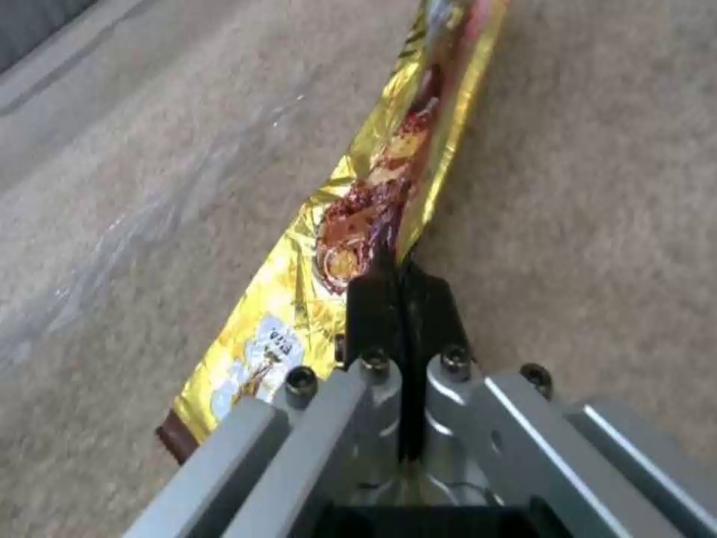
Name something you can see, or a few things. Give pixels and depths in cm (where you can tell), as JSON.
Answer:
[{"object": "long gold snack wrapper", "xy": [358, 225], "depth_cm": 15.1}, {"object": "clear plastic film", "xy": [112, 253]}]

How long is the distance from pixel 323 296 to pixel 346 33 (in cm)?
15.7

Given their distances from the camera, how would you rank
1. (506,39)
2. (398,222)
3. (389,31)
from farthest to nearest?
(389,31) > (506,39) > (398,222)

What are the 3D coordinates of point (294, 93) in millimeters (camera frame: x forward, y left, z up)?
(230, 41, 84)

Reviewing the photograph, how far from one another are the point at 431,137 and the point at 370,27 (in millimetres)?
112

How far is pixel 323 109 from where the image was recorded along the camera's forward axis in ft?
0.70

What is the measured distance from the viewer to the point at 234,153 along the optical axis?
223 millimetres

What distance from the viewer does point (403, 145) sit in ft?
0.51

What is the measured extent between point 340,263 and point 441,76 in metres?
0.08

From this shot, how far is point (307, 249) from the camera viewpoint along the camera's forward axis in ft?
0.50

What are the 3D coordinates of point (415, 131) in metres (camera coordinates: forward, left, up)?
(0.155, -0.024, 0.044)

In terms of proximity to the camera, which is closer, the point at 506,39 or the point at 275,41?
the point at 506,39

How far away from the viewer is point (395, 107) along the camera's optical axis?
0.545 ft

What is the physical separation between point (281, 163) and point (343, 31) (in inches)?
3.48

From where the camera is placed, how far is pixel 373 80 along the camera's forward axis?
21.2cm

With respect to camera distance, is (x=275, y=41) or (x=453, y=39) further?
(x=275, y=41)

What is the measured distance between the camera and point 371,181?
157 millimetres

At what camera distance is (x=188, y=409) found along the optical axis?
13.8 centimetres
